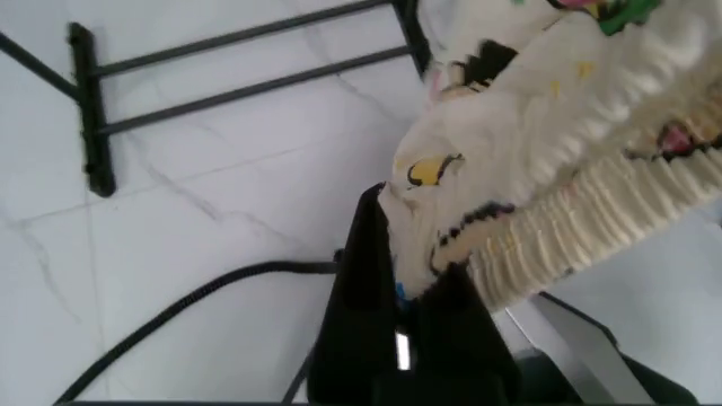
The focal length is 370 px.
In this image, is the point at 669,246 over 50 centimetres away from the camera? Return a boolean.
True
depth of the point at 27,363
65.9 centimetres.
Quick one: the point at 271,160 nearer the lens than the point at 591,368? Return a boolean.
False
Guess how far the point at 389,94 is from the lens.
80.4 centimetres.
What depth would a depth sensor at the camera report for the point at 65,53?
82.6 centimetres.
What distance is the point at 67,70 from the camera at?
81.4 centimetres.
